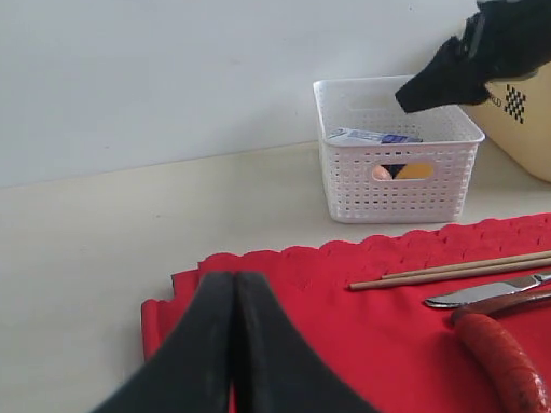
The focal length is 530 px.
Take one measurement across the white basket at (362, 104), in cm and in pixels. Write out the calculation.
Actual size ≈ 14.5 cm
Edges: (319, 154), (476, 146)
Size in the image = √((476 − 319)² + (154 − 146)²) = 157 px
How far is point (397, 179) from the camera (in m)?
0.524
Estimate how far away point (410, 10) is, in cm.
72.6
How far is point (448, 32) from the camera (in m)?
0.755
